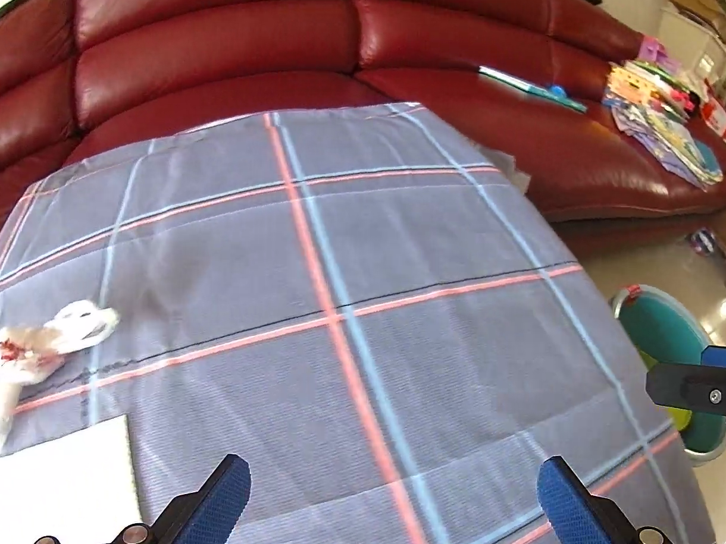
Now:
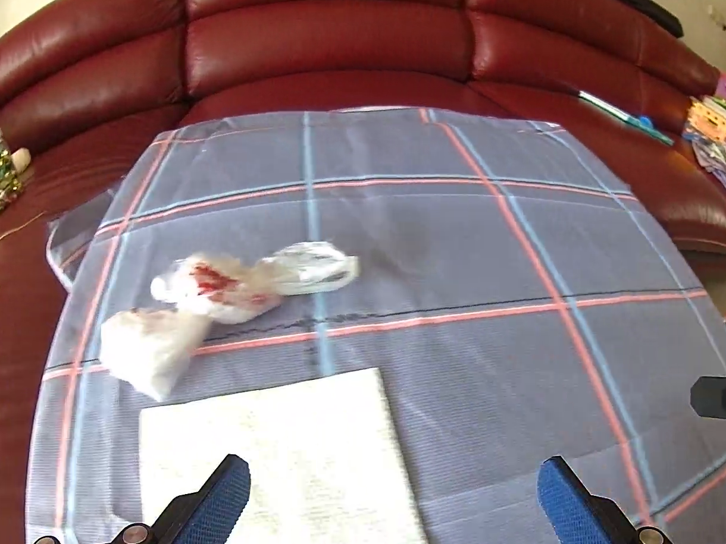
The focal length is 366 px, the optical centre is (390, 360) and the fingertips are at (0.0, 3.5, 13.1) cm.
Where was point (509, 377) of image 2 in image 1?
[245, 412]
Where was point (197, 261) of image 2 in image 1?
[2, 336]
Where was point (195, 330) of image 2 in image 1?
[6, 394]
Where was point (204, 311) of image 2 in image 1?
[7, 379]
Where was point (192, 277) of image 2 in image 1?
out of view
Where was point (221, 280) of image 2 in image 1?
[15, 350]
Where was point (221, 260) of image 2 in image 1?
[19, 330]
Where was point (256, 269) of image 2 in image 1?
[42, 334]
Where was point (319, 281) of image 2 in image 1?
[83, 338]
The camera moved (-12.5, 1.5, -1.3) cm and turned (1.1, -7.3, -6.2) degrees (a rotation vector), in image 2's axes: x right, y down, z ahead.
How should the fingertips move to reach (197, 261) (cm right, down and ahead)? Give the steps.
Match in image 1: (2, 336)
Lens distortion: too large to triangulate
Depth ≈ 17.8 cm
Right of the camera ≈ -10.7 cm
Down from the camera ≈ -5.5 cm
Offset = (right, down, depth) - fingertips = (-10.7, -5.5, 17.8) - (0.0, 3.5, 13.1) = (-10.7, -9.0, 4.7) cm
Would closing now pinch that exact spot? no
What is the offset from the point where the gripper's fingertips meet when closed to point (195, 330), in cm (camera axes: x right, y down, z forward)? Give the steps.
Match in image 1: (6, 394)
Lens distortion: too large to triangulate
Depth ≈ 18.0 cm
Right of the camera ≈ -10.7 cm
Down from the camera ≈ -1.7 cm
Offset = (right, down, depth) - fingertips = (-10.7, -1.7, 18.0) - (0.0, 3.5, 13.1) = (-10.7, -5.2, 4.9) cm
Would closing now pinch that exact spot? no
